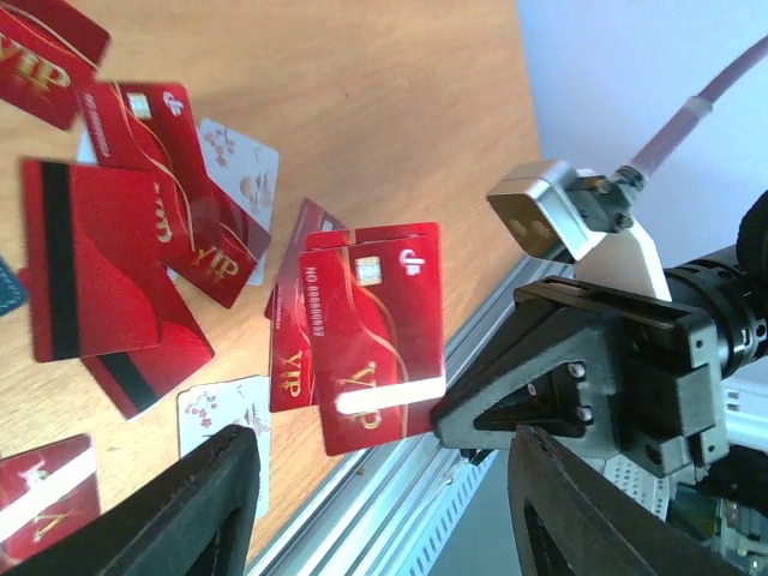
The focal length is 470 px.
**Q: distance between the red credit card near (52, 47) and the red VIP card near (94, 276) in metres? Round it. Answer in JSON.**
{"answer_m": 0.10}

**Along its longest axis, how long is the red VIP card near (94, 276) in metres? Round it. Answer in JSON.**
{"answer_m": 0.09}

